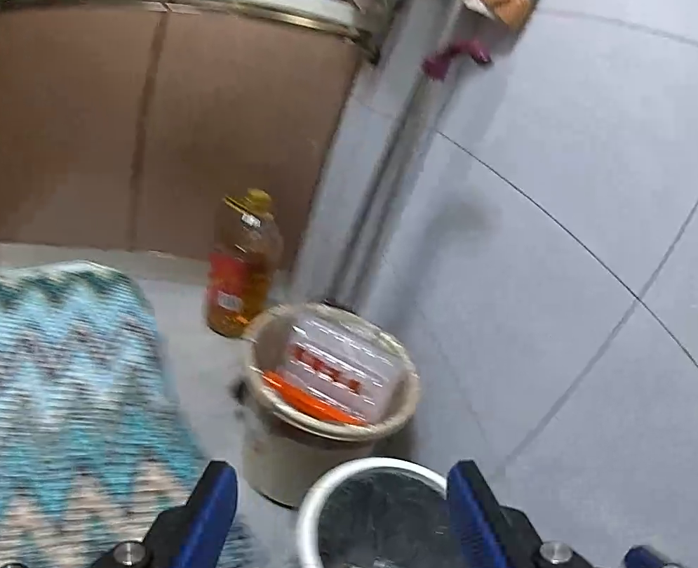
Between the spot at (600, 376) and the spot at (344, 307), the one that lies farther from the camera is the spot at (344, 307).
From the camera's viewpoint, the farther of the spot at (497, 514) and the spot at (511, 339) is the spot at (511, 339).
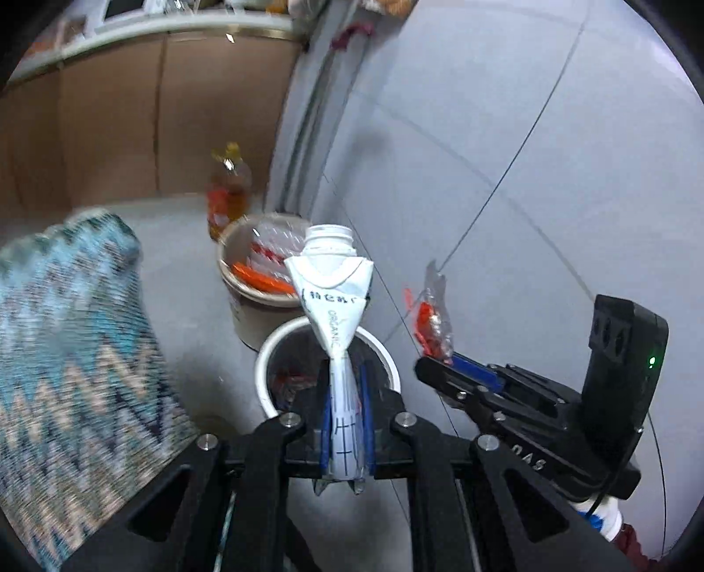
Between the spot at (577, 328) and the spot at (181, 313), the one that lies farther from the camera is the spot at (181, 313).
From the camera's viewpoint, the farther of the spot at (548, 279) and the spot at (376, 460) is the spot at (548, 279).
